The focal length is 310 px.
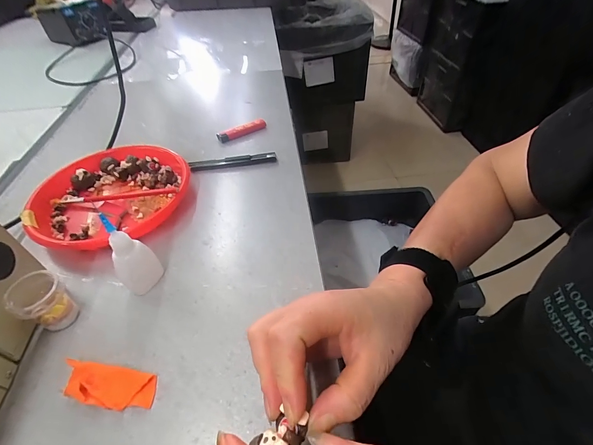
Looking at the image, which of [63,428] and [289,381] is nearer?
[289,381]

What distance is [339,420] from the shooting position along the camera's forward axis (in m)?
0.17

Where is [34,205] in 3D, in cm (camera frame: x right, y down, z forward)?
(-30.5, -2.0, 35.9)

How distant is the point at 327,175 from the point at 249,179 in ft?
4.83

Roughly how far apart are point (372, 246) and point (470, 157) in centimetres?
144.3

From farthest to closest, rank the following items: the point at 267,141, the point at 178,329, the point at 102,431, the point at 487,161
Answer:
1. the point at 267,141
2. the point at 487,161
3. the point at 178,329
4. the point at 102,431

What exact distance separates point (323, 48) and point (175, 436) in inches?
64.03

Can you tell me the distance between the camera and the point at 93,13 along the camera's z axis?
918mm

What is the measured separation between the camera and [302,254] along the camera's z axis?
0.32 m

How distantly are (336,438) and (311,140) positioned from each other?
1656mm

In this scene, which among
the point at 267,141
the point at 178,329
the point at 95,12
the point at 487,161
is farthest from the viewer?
the point at 95,12

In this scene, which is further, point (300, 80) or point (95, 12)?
point (300, 80)

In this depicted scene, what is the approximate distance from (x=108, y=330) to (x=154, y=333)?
0.04 metres

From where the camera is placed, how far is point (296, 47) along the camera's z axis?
1.50 meters

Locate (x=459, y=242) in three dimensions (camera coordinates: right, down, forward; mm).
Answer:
(148, 18, 280)

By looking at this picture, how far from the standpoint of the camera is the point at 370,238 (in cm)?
98.7

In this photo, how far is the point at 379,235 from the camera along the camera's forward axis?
3.282 feet

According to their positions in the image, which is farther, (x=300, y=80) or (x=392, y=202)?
(x=300, y=80)

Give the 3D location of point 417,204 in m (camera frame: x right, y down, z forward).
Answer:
(0.382, -0.057, 0.978)

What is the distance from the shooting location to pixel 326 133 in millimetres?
1705

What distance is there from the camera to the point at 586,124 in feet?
0.75

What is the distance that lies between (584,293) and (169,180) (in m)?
0.41

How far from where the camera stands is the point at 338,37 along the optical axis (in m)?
1.47
